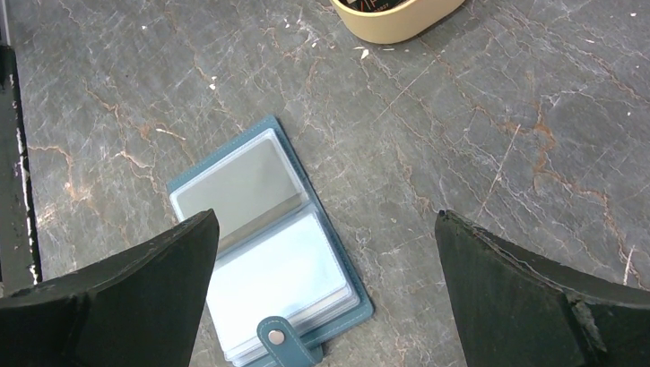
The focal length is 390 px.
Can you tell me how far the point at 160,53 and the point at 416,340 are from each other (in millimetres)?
316

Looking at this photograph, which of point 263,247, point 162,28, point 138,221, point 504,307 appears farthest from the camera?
point 162,28

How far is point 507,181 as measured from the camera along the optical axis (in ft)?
0.76

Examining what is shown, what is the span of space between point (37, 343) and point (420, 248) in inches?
8.24

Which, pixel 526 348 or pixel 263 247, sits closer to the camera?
pixel 526 348

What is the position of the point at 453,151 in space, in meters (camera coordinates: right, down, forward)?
(0.082, -0.020, 0.245)

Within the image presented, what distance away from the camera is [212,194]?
28.1 centimetres

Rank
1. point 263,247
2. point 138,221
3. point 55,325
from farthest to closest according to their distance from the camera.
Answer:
1. point 138,221
2. point 263,247
3. point 55,325

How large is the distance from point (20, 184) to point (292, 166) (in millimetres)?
289

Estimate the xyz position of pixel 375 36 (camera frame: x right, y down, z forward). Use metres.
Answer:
(0.034, -0.099, 0.258)

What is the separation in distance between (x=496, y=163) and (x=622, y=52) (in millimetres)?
98

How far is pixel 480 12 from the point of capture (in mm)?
257

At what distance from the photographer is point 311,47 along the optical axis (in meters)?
0.30

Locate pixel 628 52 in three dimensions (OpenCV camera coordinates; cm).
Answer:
(17.9, -7.8, 22.3)

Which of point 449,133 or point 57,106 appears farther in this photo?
point 57,106

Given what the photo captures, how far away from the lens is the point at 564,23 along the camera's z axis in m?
0.24

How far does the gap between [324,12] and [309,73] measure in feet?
0.17

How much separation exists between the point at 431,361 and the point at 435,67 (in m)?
0.19

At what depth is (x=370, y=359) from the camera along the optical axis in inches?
9.35

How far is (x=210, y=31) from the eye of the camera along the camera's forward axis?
33.3 centimetres

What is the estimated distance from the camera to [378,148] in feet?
0.86

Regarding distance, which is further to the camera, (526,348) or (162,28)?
(162,28)

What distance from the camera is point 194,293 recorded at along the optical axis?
123mm
